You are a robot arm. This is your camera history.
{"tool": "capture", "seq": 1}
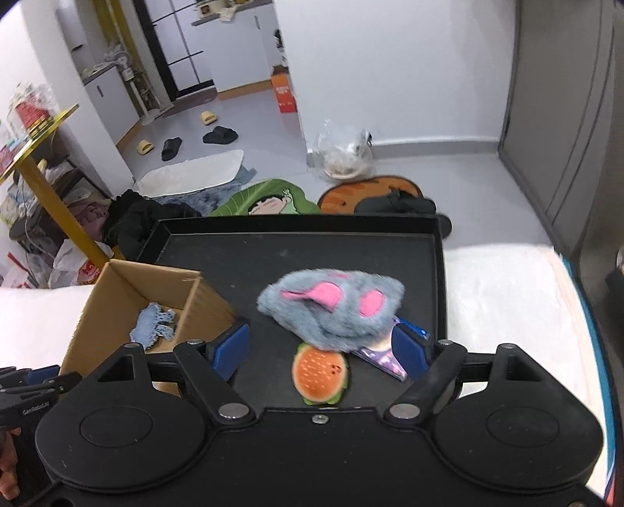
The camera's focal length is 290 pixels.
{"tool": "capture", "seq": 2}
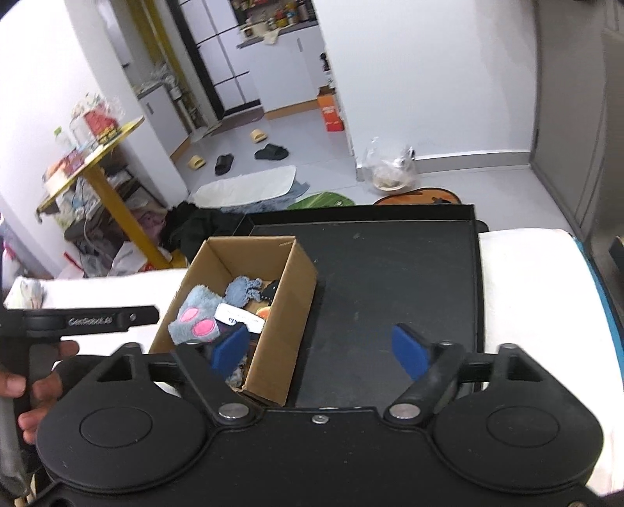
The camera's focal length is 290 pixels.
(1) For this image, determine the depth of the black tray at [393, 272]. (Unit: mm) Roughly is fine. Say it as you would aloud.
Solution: Three hundred eighty-seven millimetres
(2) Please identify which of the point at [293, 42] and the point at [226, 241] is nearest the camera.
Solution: The point at [226, 241]
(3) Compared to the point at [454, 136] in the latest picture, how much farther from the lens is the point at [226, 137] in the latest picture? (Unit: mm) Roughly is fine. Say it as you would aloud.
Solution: One thousand two hundred twenty-two millimetres
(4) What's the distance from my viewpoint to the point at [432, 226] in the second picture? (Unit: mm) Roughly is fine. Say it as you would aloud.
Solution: Four hundred thirteen millimetres
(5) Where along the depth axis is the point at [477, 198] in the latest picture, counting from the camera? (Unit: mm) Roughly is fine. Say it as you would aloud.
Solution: One thousand seventy-five millimetres
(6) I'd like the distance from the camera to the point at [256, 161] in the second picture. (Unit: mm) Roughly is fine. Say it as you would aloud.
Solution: One thousand seven hundred eighty-six millimetres
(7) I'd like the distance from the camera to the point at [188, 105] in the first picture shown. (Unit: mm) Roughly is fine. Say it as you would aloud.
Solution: Two thousand one hundred sixty-eight millimetres
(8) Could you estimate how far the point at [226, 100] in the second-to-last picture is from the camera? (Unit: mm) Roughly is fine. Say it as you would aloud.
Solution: Two thousand seven millimetres
